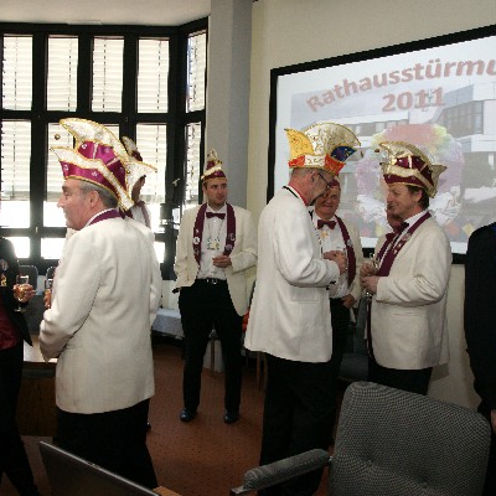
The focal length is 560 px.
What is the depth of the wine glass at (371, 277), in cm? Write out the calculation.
Edge pixels: (374, 257), (368, 297)
Actual size ≈ 21.0 cm
Size in pixels = sqrt((374 - 368)^2 + (297 - 257)^2) = 40 px
Distance from the camera = focal length * actual size / size in pixels = 560 * 21.0 / 40 = 294.0 cm
